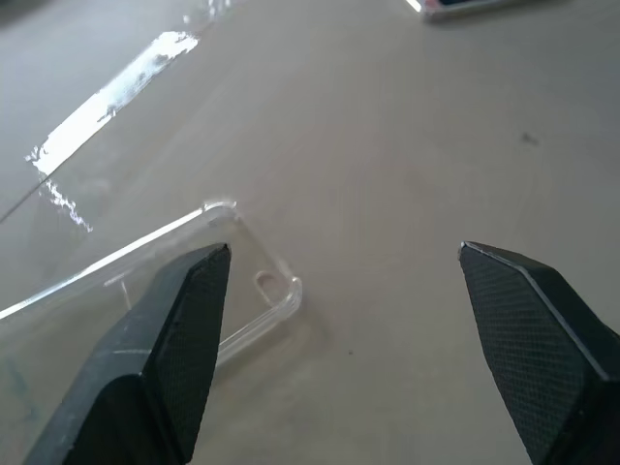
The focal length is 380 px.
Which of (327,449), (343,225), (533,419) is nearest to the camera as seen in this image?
(533,419)

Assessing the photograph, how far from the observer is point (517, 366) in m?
0.07

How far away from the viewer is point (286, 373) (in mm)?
130

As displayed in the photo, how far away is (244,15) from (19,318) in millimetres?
222

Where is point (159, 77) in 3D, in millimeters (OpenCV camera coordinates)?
(-88, -91, 223)

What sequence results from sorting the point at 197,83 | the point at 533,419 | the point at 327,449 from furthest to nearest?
the point at 197,83, the point at 327,449, the point at 533,419

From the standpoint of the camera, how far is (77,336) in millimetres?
134

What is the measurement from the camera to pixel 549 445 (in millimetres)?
65

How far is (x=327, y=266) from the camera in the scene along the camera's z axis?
15.3 centimetres

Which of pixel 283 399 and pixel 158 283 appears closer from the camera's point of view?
pixel 158 283

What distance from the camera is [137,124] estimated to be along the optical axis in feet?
0.66

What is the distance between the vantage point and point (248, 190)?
172 mm

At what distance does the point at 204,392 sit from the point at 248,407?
0.05m

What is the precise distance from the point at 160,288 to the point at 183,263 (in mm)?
10

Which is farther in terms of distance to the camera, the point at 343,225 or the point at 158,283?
the point at 343,225

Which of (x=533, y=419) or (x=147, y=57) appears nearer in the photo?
(x=533, y=419)

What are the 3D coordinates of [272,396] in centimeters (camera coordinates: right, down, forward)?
(-1.2, 5.4, 12.6)

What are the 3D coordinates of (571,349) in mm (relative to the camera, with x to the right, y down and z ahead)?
(42, 19, 61)

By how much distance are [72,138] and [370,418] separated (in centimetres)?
19.4

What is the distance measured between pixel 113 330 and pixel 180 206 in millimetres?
111

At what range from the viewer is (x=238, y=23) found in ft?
0.82

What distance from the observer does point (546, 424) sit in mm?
65

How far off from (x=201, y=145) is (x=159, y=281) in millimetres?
128
